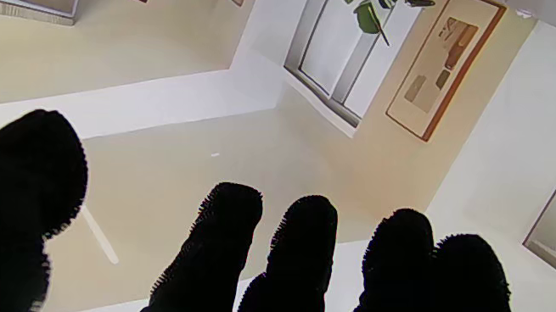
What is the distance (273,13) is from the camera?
1.723ft

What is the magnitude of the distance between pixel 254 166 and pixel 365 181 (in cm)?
14.1

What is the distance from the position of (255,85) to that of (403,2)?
0.195 metres

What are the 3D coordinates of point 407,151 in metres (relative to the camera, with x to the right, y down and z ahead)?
(0.153, -0.004, 0.581)

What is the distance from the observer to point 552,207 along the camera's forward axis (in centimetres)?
54.9

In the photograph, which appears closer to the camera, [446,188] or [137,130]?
[137,130]

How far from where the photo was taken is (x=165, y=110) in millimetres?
502

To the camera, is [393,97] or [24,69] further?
[393,97]

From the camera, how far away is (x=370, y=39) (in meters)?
0.563

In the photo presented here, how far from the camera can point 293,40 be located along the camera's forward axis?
541mm

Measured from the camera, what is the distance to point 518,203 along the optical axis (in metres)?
0.560

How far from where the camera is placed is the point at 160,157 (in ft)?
1.662

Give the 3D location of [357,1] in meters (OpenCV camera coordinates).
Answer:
(0.089, -0.175, 0.555)

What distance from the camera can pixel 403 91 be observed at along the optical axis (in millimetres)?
572

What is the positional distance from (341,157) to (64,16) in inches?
13.46

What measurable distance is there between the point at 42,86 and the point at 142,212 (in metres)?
0.172

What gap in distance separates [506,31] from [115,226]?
1.615 ft

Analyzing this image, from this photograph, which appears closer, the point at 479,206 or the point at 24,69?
the point at 24,69

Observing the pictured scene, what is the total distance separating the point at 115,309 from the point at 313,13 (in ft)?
1.351

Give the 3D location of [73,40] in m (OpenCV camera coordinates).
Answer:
(-0.215, -0.121, 0.477)

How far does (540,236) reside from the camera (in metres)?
0.551
